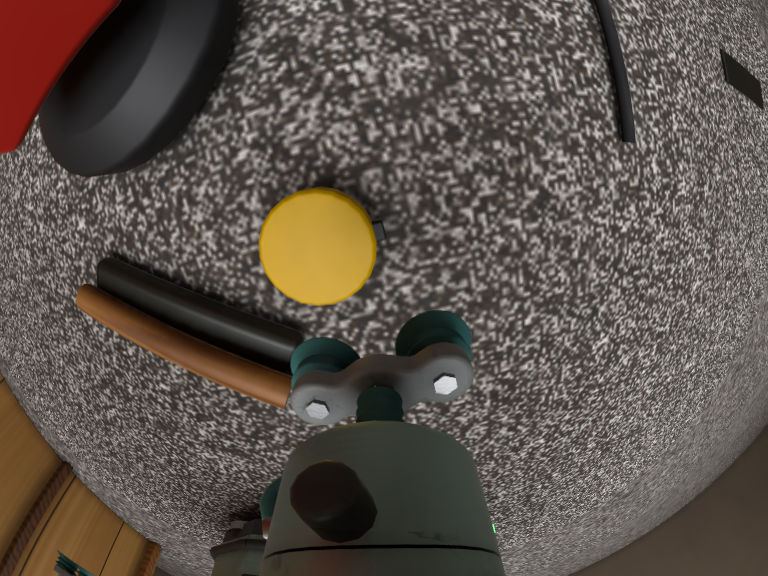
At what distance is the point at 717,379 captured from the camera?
41.7 centimetres

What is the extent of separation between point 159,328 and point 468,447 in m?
0.404

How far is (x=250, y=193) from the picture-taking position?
0.249m

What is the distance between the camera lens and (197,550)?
1.912 ft

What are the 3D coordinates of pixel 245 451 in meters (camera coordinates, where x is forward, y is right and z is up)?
(0.372, -0.199, -0.235)

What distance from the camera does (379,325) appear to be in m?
0.302

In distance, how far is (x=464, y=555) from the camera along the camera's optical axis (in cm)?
3.6

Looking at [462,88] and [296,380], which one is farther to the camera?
[462,88]

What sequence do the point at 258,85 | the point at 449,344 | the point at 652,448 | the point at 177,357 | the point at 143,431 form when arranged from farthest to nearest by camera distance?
the point at 652,448 > the point at 143,431 > the point at 177,357 > the point at 258,85 > the point at 449,344

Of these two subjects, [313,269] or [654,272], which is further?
[654,272]

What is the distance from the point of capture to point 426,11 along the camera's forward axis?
0.193 meters

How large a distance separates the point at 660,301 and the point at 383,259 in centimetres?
39.5

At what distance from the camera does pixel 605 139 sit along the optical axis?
9.35 inches

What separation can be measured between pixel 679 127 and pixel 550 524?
87.7cm

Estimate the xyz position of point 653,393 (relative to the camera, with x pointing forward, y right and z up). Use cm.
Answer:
(38.7, 48.8, -19.1)

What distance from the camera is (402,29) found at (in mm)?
200

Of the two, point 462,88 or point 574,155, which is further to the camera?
point 574,155

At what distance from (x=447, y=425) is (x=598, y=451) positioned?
0.360 meters

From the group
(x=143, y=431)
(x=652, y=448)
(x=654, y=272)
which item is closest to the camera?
(x=654, y=272)

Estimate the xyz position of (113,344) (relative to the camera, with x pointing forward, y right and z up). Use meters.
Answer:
(0.301, -0.366, -0.076)

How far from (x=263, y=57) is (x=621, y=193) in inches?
15.06

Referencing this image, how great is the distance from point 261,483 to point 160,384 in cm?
22.7

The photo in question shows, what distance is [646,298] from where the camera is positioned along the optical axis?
0.310 meters
